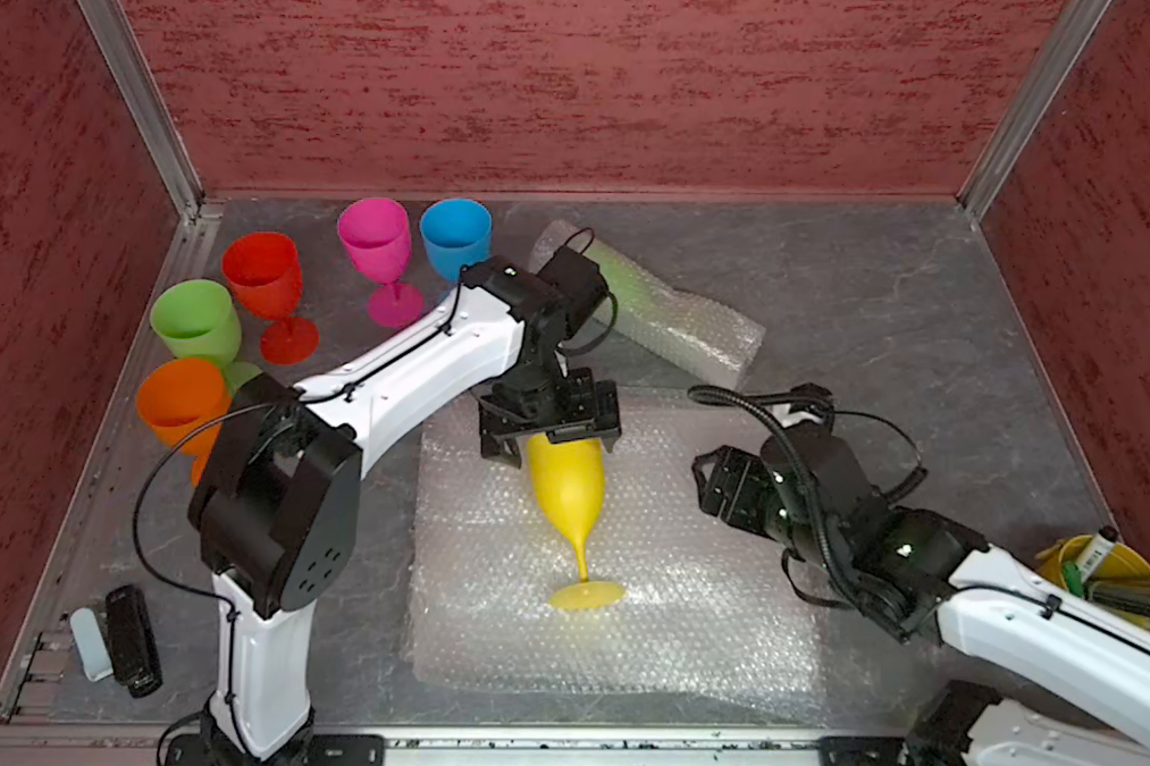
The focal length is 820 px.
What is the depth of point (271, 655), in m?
0.573
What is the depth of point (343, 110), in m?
1.140
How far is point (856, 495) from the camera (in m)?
0.631
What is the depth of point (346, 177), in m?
1.239
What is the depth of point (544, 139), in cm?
116.9
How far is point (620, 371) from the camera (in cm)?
104.2
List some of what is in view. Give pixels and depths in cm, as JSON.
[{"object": "red wine glass", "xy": [263, 275], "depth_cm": 91.5}]
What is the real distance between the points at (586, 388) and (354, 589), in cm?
33.7
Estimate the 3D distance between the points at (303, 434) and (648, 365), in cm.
59.6
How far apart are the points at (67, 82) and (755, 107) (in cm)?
86.1
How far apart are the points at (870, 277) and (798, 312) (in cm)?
12.7
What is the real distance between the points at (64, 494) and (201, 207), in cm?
45.8
